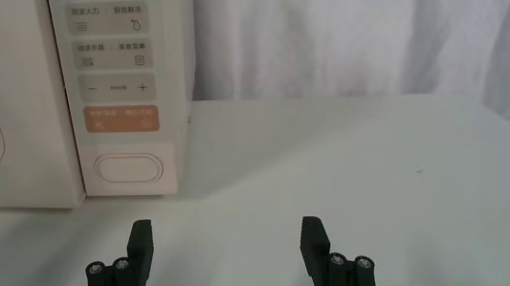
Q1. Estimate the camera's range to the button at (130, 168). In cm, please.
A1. The button at (130, 168) sits about 31.4 centimeters away.

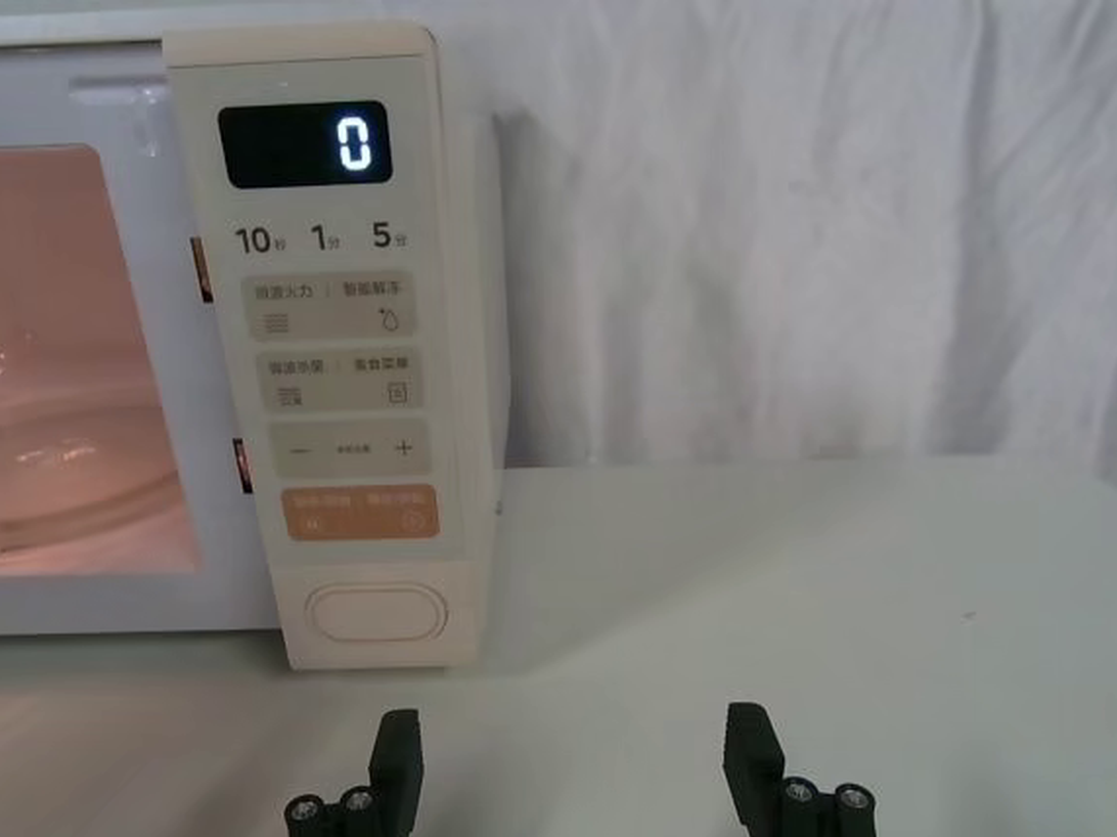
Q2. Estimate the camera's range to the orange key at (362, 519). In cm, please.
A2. The orange key at (362, 519) sits about 29.2 centimeters away.

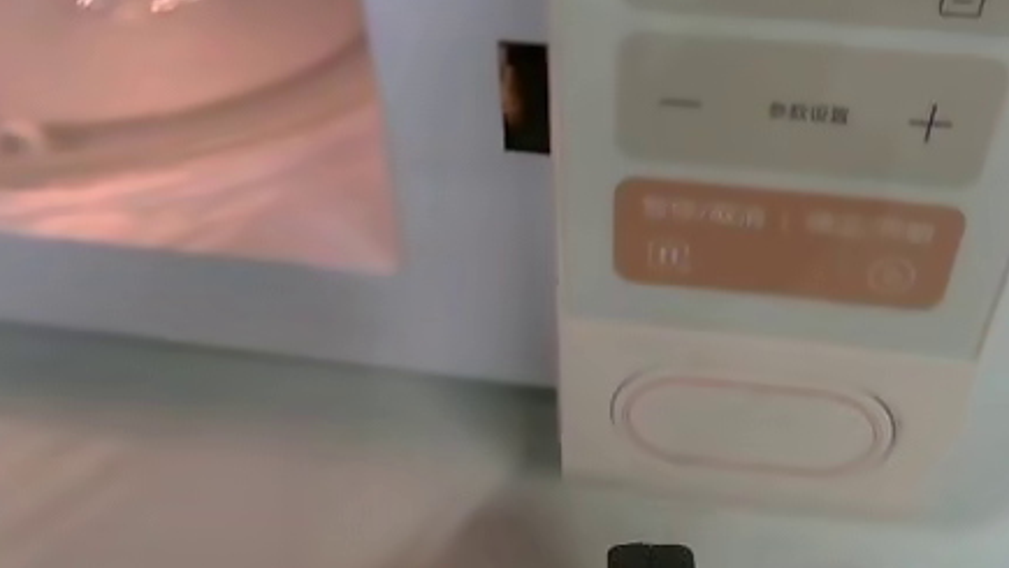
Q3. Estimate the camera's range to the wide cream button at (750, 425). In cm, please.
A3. The wide cream button at (750, 425) sits about 18.6 centimeters away.

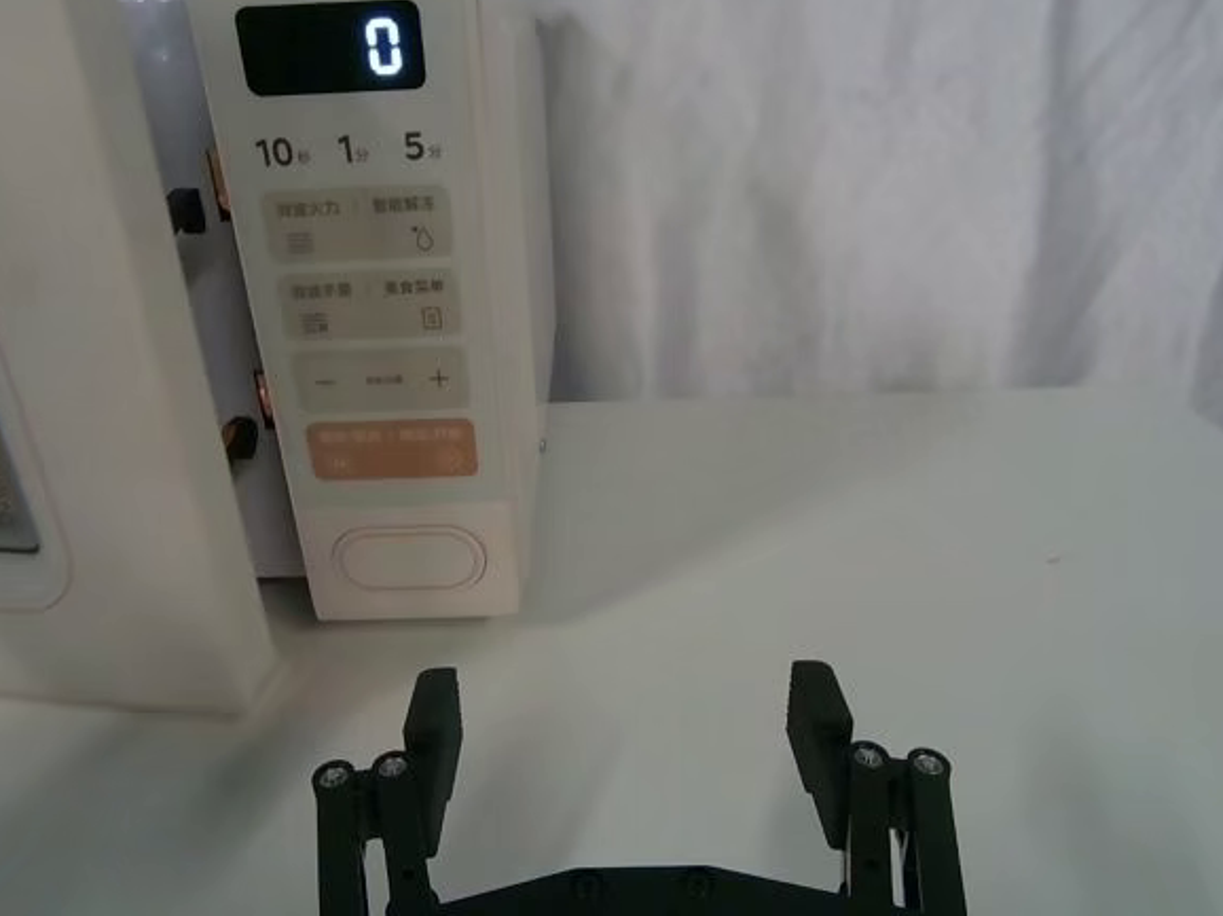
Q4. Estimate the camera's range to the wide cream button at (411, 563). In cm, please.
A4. The wide cream button at (411, 563) sits about 31.0 centimeters away.

